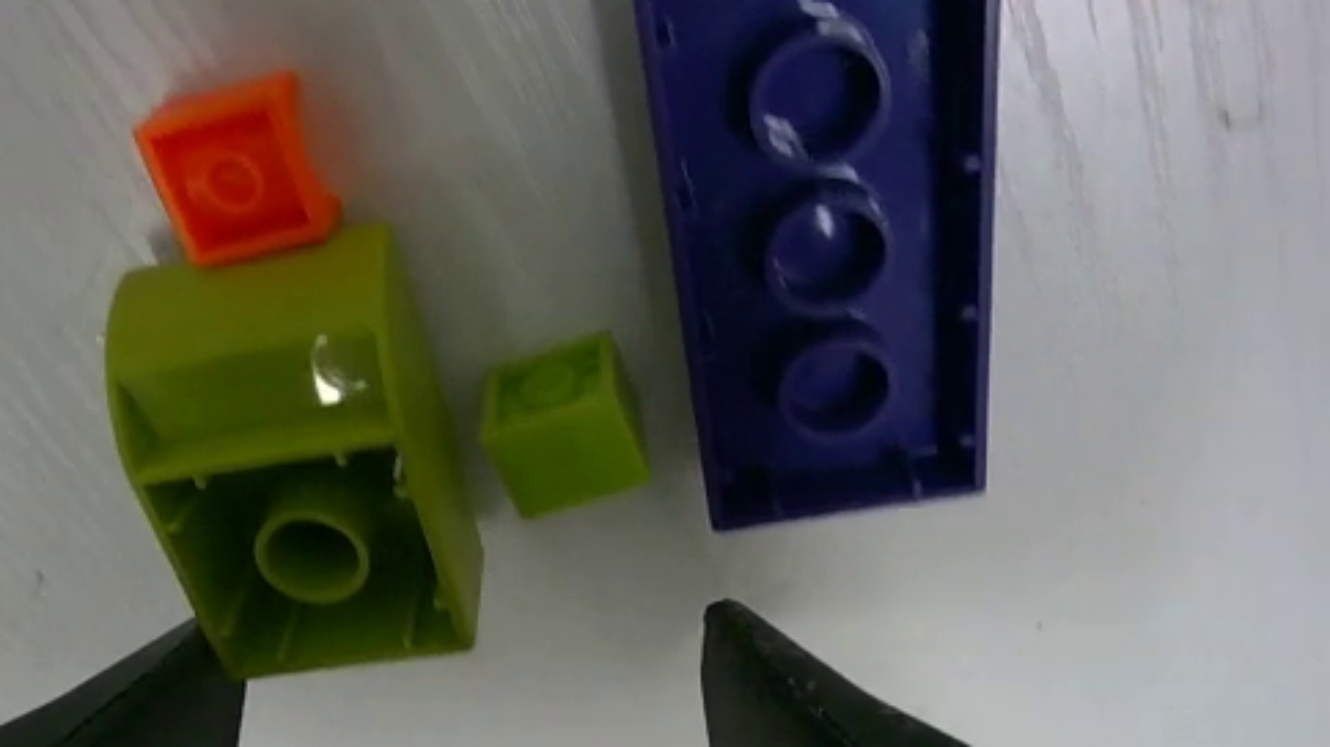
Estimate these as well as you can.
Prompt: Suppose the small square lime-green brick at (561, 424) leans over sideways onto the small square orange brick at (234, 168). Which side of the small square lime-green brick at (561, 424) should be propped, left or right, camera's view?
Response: left

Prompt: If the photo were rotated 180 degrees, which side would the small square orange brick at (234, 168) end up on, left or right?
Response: right

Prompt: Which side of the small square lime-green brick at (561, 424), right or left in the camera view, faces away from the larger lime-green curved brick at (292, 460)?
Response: right

